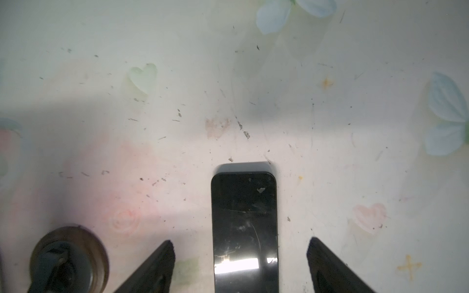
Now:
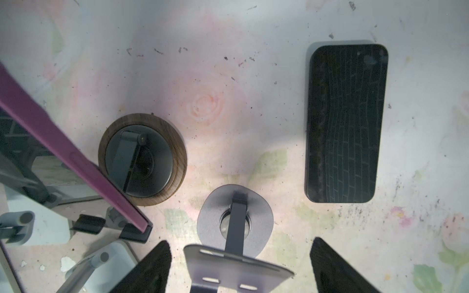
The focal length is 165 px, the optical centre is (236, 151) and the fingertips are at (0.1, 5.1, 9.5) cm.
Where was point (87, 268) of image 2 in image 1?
out of view
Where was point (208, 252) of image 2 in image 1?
out of view
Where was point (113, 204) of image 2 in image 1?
out of view
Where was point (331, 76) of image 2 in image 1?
[229, 198]
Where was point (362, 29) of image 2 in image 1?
[257, 153]
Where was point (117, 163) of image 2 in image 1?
[35, 284]
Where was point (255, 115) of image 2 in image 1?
[168, 227]
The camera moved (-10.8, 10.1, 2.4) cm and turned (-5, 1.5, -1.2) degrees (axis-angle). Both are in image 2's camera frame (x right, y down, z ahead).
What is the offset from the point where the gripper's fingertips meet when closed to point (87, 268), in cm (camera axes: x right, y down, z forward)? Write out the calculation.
Same point in image 1: out of view, so can't triangulate
Depth ~ 16.7 cm
Right of the camera ~ -15.2 cm
Down from the camera ~ 11.0 cm
Offset = (right, down, depth) - fingertips = (-15.2, 11.0, 16.7) - (0.1, 5.1, 9.5) = (-15.3, 5.9, 7.2) cm
Between the fingers? no
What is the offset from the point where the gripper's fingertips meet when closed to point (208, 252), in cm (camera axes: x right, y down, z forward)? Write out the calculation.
Same point in image 1: out of view, so can't triangulate
Depth ~ 8.5 cm
Right of the camera ~ -1.5 cm
Down from the camera ~ 4.8 cm
Offset = (right, down, depth) - fingertips = (-1.5, 4.8, 8.5) - (0.1, 5.1, 9.5) = (-1.6, -0.3, -1.0) cm
Between the fingers? yes
